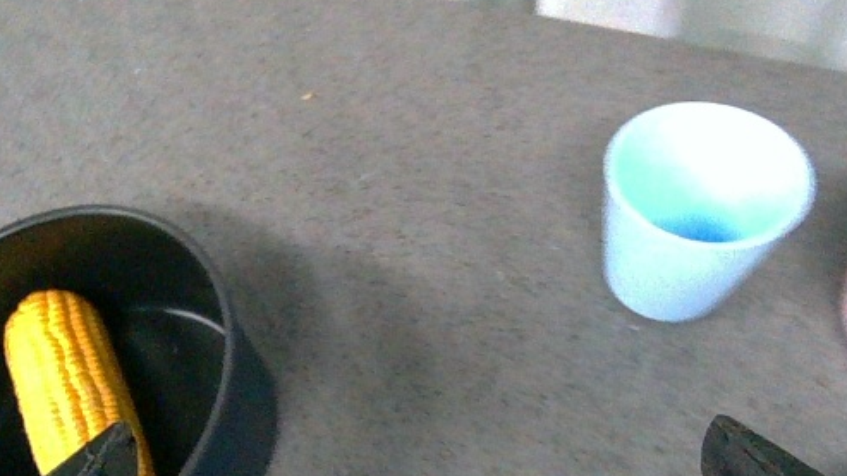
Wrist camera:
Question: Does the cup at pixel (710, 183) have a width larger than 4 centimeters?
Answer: yes

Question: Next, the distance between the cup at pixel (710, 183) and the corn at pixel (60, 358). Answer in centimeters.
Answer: 30.8 centimeters

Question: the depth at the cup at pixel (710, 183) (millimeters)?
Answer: 312 millimeters

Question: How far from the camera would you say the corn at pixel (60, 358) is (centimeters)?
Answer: 31.1 centimeters

